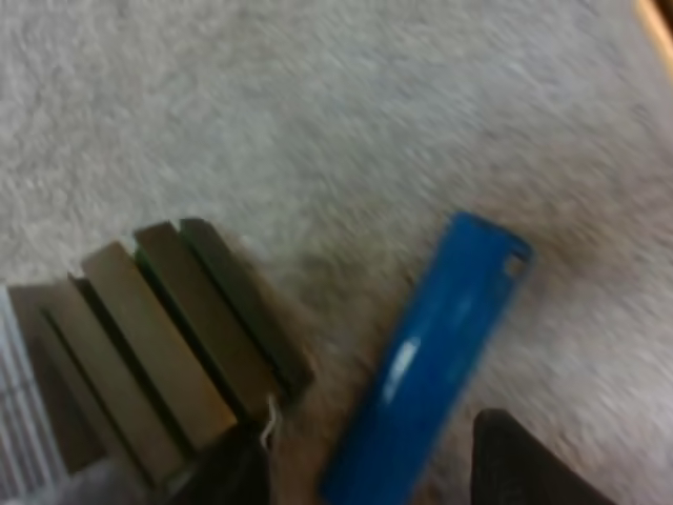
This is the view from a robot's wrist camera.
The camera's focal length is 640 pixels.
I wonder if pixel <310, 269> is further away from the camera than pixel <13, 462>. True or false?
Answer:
true
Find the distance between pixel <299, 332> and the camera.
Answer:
5.4 inches
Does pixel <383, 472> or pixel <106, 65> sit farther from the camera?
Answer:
pixel <106, 65>
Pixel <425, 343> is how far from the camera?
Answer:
4.8 inches
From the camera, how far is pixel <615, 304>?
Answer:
5.0 inches
